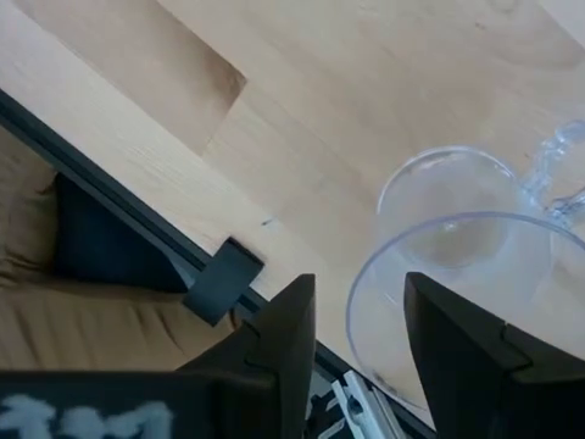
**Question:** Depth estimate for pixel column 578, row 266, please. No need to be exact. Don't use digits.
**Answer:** seven inches

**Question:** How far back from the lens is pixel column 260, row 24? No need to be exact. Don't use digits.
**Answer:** seven inches

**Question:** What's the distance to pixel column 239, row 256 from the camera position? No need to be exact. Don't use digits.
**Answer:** nine inches

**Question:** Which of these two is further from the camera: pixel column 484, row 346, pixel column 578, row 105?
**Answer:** pixel column 578, row 105

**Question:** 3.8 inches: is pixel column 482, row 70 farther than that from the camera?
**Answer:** yes

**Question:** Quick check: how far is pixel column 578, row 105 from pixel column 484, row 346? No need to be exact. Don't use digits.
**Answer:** five inches

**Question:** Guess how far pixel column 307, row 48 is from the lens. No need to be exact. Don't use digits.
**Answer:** seven inches

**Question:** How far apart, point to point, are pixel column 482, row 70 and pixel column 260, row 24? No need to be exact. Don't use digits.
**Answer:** four inches

